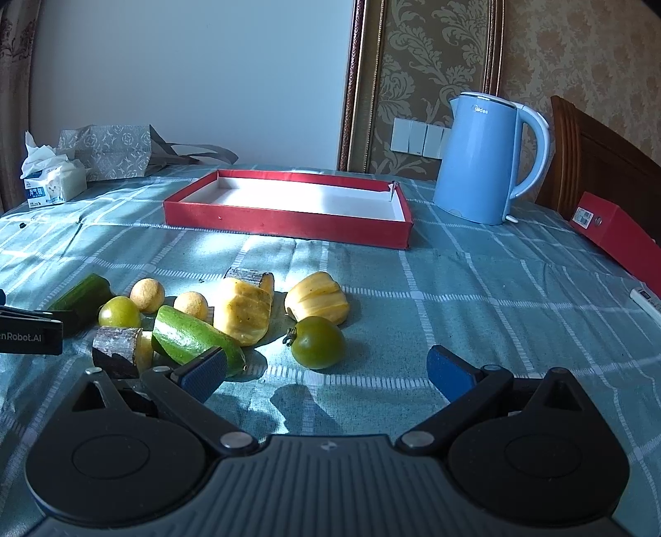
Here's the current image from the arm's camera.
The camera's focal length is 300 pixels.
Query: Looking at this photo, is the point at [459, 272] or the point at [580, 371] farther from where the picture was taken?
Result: the point at [459, 272]
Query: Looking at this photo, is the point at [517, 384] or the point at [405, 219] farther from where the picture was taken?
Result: the point at [405, 219]
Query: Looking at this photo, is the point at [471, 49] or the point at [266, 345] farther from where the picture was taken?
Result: the point at [471, 49]
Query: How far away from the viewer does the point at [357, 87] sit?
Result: 65.0 cm
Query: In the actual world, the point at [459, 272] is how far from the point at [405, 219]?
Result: 9.8 cm
